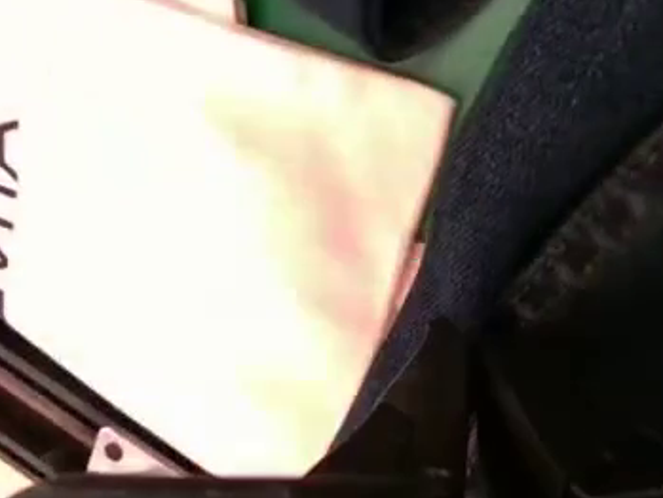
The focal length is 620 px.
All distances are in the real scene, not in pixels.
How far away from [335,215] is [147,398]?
125 millimetres

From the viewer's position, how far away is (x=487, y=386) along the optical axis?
0.266 ft

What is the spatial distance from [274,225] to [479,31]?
0.094 m

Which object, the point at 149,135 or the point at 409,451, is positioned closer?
the point at 409,451

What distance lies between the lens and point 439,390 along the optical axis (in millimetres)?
75

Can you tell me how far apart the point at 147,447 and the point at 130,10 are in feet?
0.598

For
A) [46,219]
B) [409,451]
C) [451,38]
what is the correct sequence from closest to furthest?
[409,451]
[451,38]
[46,219]

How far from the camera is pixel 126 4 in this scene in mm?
208

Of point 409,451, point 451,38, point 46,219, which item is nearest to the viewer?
point 409,451

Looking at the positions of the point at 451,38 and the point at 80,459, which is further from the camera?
the point at 80,459

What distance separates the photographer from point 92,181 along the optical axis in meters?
0.238

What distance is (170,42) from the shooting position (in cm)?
20.7

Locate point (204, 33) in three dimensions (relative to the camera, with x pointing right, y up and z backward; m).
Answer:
(-0.040, 0.069, -0.201)

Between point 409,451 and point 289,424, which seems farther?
point 289,424

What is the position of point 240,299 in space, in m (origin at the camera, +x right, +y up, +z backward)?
(-0.033, -0.019, -0.235)

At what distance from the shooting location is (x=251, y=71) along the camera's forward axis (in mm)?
200

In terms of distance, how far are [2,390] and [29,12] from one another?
184 millimetres

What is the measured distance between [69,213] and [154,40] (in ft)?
0.263

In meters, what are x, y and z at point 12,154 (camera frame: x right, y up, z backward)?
(-0.122, 0.036, -0.248)

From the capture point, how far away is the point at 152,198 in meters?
0.231

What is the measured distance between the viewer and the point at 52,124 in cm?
23.6

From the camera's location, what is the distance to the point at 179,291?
0.243 metres

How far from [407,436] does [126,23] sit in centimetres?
19.0
